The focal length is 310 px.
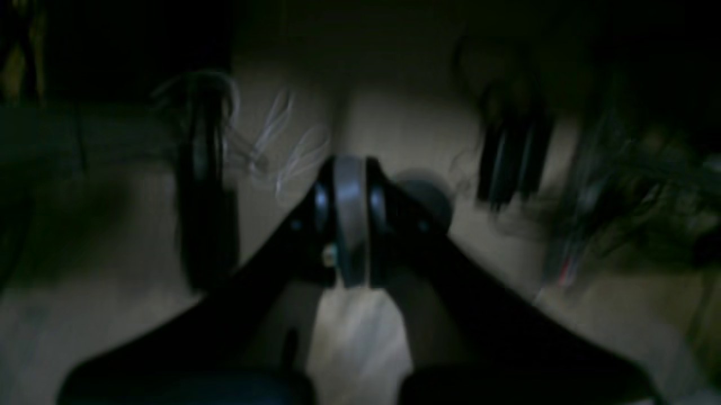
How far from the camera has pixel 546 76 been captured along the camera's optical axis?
492 millimetres

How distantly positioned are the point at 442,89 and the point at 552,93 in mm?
189

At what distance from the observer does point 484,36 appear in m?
0.461

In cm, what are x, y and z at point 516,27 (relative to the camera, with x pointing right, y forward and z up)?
(23.5, 46.6, 26.6)

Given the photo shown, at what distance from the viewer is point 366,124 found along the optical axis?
1.531 ft

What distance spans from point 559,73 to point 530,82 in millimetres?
51

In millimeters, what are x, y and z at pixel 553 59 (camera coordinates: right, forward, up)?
(305, 487, 229)

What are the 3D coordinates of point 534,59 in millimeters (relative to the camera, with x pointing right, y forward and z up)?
(272, 483, 225)

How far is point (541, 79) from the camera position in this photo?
0.492 meters

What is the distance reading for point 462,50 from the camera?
1.517ft

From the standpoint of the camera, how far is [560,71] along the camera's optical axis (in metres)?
0.494

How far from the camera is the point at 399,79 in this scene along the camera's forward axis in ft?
1.505

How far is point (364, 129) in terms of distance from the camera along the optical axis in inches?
18.44

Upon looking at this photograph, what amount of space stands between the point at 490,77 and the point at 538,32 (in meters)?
0.100

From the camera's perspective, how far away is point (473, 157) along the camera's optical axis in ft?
1.656

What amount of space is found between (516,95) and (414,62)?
177 millimetres
